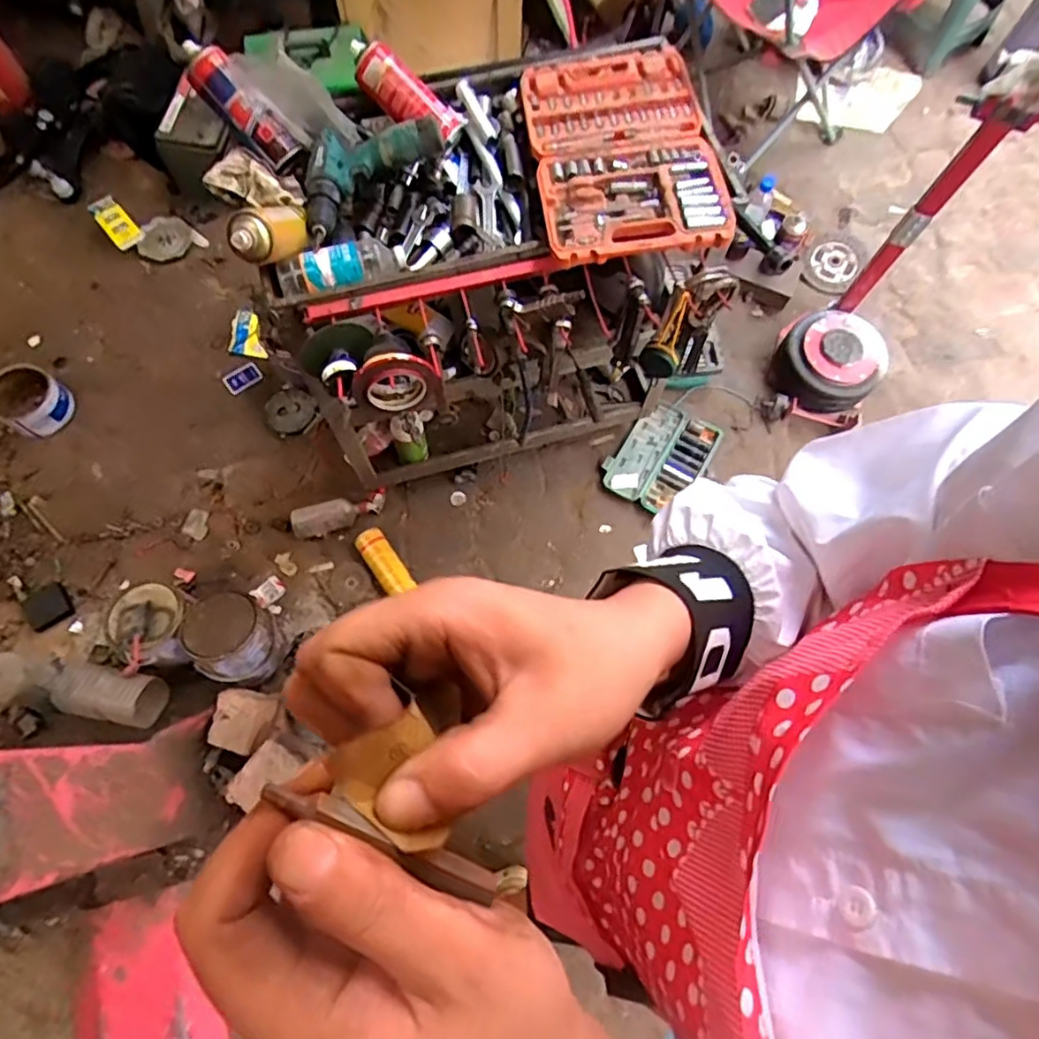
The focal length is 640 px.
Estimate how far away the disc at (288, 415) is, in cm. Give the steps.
Edge pixels: (264, 412), (319, 412)
Physical size ~ 13.6 cm
Apparent size = 319 - 264 = 55 px
Depth = focal length * physical size / apparent size = 640 * 13.6 / 55 = 158.3 cm
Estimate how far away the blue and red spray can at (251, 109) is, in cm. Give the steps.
Edge pixels: (194, 53), (291, 163)
Physical size ~ 19.9 cm
Apparent size = sqrt((291 - 194)**2 + (163 - 53)**2) = 147 px
Depth = focal length * physical size / apparent size = 640 * 19.9 / 147 = 86.6 cm
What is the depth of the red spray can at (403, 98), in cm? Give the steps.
Edge pixels: (357, 53), (452, 142)
Physical size ~ 18.8 cm
Apparent size = sqrt((452 - 357)**2 + (142 - 53)**2) = 130 px
Depth = focal length * physical size / apparent size = 640 * 18.8 / 130 = 92.6 cm
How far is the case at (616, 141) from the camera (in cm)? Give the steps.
Edge pixels: (609, 52), (645, 252)
Physical size ~ 28.9 cm
Apparent size = sqrt((645 - 609)**2 + (252 - 52)**2) = 203 px
Depth = focal length * physical size / apparent size = 640 * 28.9 / 203 = 91.1 cm
